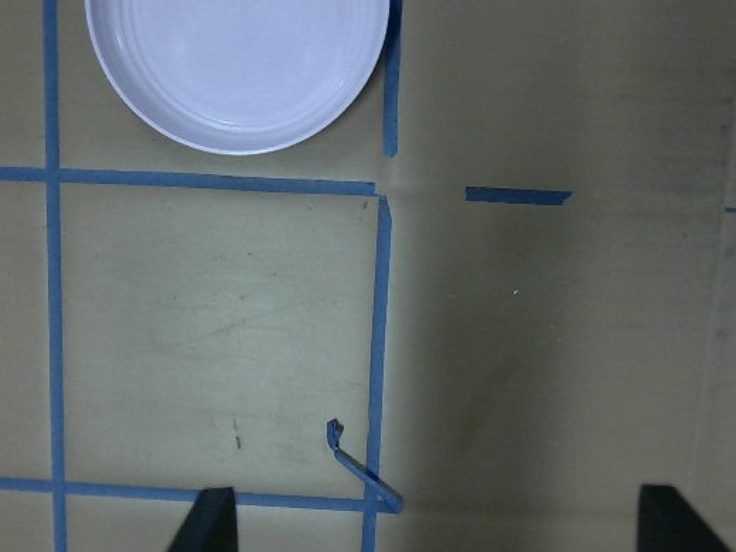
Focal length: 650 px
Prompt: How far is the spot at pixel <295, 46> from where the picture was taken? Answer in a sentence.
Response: That's 446 millimetres.

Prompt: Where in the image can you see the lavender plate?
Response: <239, 29>

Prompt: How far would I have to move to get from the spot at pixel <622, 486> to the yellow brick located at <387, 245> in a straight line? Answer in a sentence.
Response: The camera can't see the yellow brick from here.

